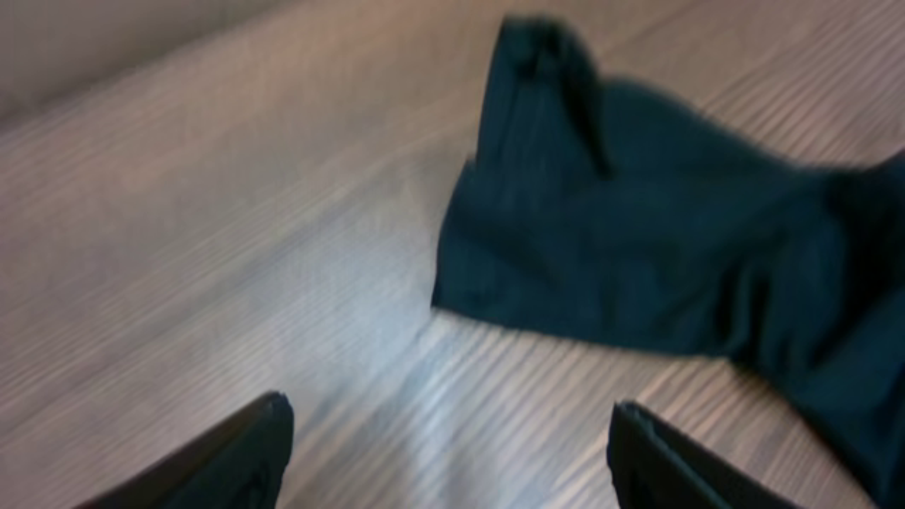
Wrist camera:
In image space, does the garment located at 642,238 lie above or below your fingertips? above
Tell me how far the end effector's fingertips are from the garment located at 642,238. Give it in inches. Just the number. 9.3
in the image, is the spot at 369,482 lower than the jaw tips yes
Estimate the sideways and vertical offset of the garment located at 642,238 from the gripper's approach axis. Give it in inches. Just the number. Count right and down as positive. 4.7, 1.8
